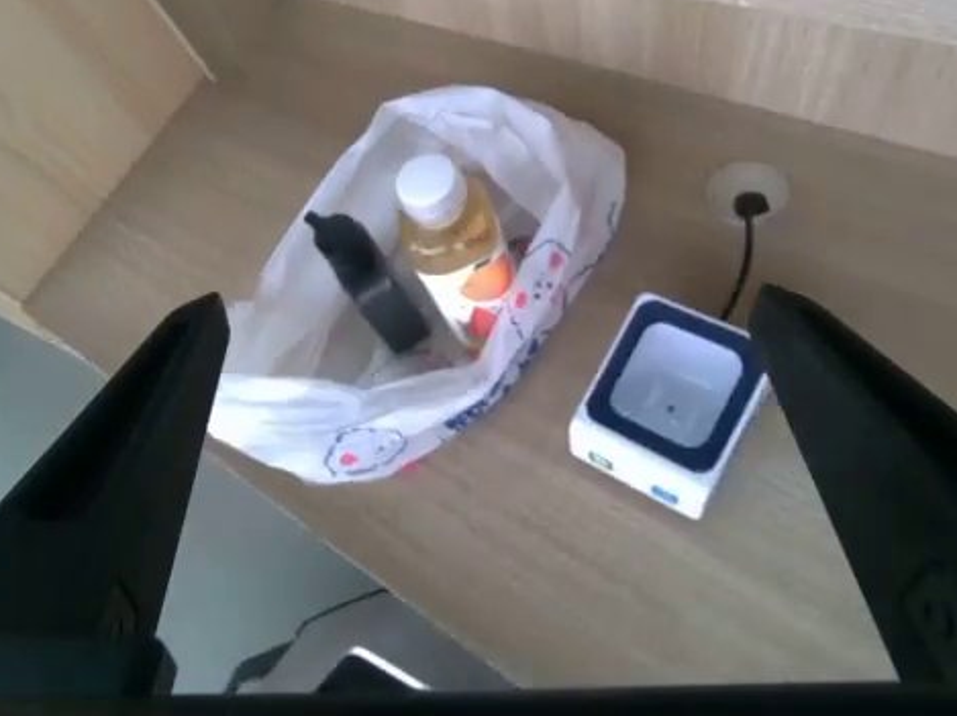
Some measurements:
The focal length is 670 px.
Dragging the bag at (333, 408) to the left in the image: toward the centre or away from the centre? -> away from the centre
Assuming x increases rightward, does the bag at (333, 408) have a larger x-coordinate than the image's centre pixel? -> no
